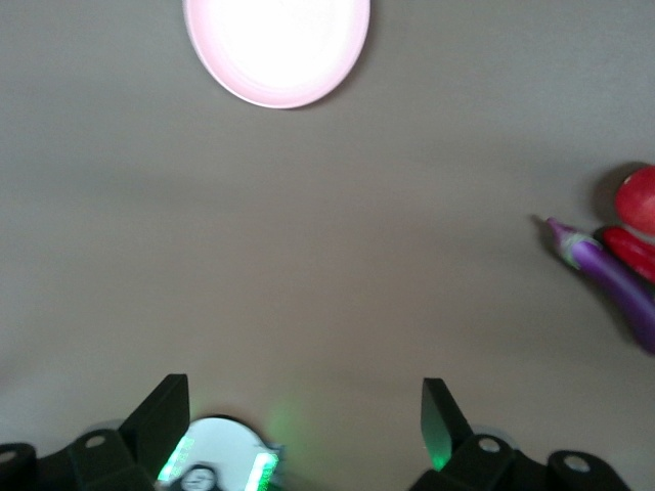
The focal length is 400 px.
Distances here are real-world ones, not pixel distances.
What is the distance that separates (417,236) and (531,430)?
0.37 metres

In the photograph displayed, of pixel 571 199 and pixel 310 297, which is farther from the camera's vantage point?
pixel 310 297

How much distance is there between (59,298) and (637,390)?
0.89 meters

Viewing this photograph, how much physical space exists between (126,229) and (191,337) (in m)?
0.19

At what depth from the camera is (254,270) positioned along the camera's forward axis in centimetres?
56.6

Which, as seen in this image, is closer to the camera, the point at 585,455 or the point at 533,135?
the point at 585,455

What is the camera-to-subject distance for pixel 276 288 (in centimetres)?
57.3

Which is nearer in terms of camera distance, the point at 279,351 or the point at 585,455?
the point at 585,455

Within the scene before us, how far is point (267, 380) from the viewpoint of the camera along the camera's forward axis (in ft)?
2.10

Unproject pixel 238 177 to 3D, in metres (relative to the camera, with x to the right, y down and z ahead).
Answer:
(-0.119, -0.094, 0.516)

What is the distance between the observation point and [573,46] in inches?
16.35

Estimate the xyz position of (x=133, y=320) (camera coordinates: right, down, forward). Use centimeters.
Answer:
(-31.4, 11.3, 62.8)

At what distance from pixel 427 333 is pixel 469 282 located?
0.321ft

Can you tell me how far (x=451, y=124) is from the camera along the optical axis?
1.506 feet

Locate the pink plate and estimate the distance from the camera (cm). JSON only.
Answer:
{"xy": [276, 46], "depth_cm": 44.2}

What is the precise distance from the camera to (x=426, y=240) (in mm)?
518

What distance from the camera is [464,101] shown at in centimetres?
44.9

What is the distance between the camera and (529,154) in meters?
0.46
